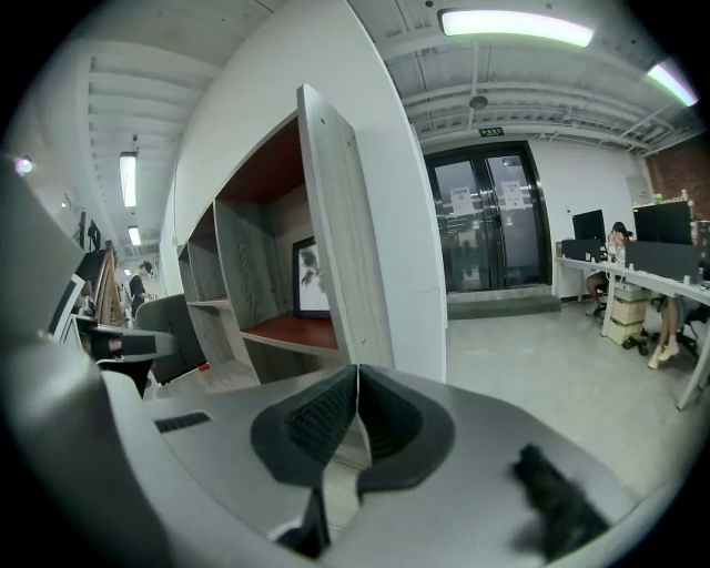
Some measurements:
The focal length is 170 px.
- the spot at (495, 169) depth: 6 ft
- distance from camera to the spot at (418, 375): 1 ft
- range to the spot at (450, 251): 8 ft
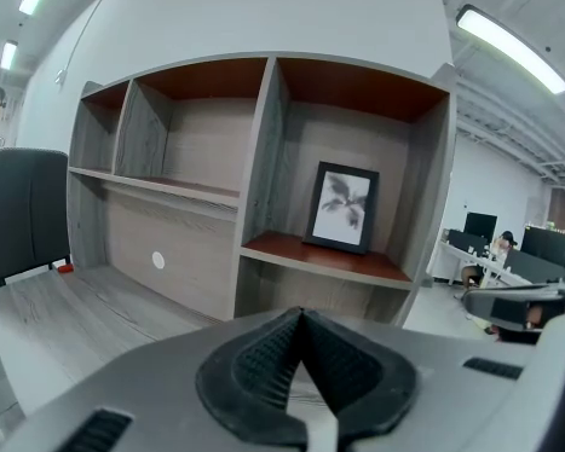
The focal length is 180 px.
- the spot at (444, 242) depth: 8 ft
- distance from camera to the spot at (349, 102): 1 ft
- range to the spot at (312, 122): 1 ft
